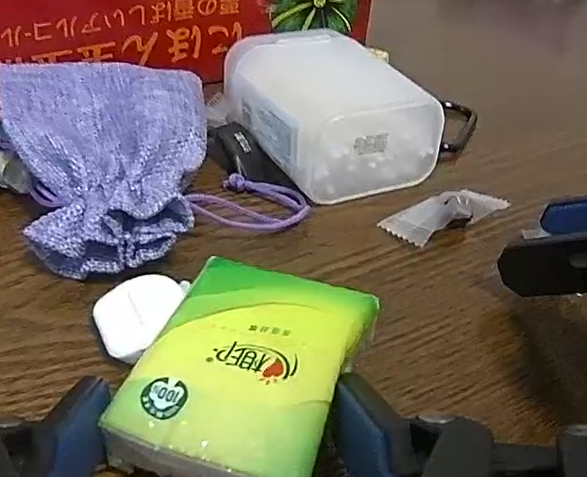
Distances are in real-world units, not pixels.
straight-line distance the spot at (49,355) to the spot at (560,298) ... 17.2 cm
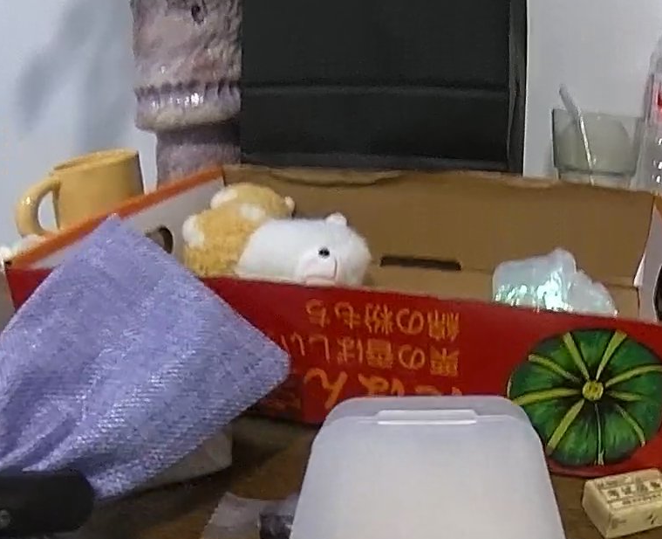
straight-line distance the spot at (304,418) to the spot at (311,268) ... 13.2 cm
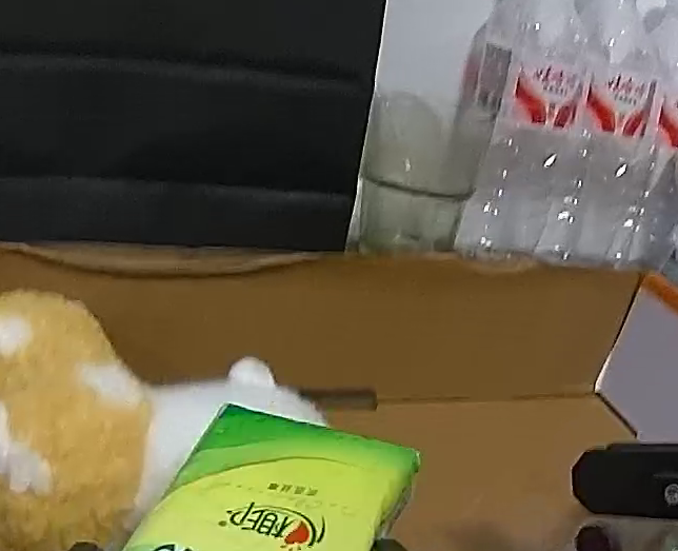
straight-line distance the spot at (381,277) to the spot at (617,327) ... 13.6 cm
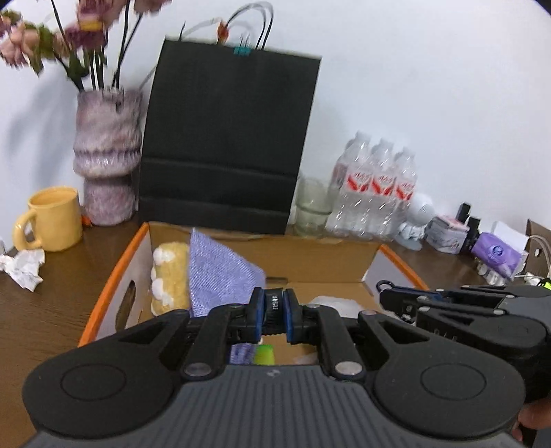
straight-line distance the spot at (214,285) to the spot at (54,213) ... 28.5 cm
